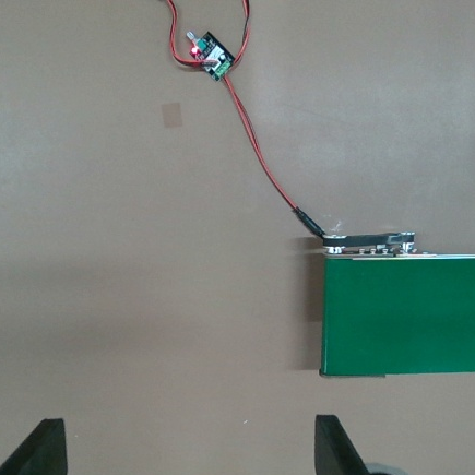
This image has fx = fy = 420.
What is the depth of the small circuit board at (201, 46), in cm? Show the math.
Actual size ≈ 6.7 cm
Opposite edges: (188, 33), (227, 71)
Size in the image = √((227 - 188)² + (71 - 33)²) = 54 px
Depth = focal length · actual size / size in the image = 420 · 6.7 / 54 = 52.1 cm
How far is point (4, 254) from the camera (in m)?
0.569
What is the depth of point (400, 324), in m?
0.520
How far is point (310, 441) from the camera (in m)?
0.624
